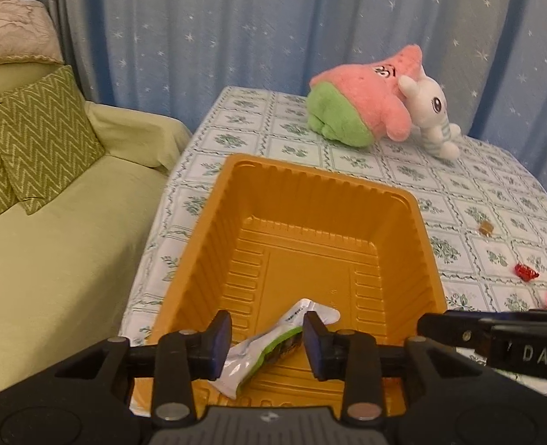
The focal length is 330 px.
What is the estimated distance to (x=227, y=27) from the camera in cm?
82.3

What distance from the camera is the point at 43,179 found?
80.8 centimetres

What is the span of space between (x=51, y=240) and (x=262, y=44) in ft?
2.610

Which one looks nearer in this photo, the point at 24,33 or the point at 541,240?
the point at 541,240

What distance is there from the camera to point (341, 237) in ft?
1.237

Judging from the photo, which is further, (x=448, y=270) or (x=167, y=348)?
(x=448, y=270)

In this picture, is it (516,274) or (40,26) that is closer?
(516,274)

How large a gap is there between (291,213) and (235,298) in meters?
0.124

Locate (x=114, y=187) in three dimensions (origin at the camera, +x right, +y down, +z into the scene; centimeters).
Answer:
(-49.0, -11.2, 92.1)

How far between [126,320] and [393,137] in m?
0.443

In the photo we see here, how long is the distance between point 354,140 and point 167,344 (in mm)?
498

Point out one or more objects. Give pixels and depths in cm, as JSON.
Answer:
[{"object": "orange plastic tray", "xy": [312, 188], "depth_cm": 35.6}, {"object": "green sofa", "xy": [37, 246], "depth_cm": 70.4}]

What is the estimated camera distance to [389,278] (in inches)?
12.75

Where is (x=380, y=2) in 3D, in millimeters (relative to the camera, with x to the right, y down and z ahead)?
(276, -568, 670)

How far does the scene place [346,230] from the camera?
1.230ft

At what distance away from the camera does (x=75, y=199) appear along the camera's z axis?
0.855m

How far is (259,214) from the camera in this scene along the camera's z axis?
0.376 metres

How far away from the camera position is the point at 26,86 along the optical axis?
74.8cm
